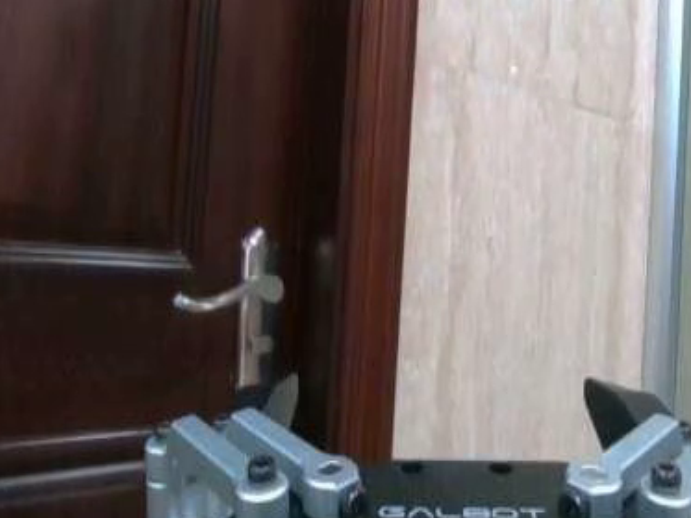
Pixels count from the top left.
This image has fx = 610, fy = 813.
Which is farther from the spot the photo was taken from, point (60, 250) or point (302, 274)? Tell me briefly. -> Probably point (302, 274).
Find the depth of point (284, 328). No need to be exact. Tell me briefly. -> 719 mm.
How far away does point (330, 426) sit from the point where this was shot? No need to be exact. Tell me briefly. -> Roughly 658 mm.
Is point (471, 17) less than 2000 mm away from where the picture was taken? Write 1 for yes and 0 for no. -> 1
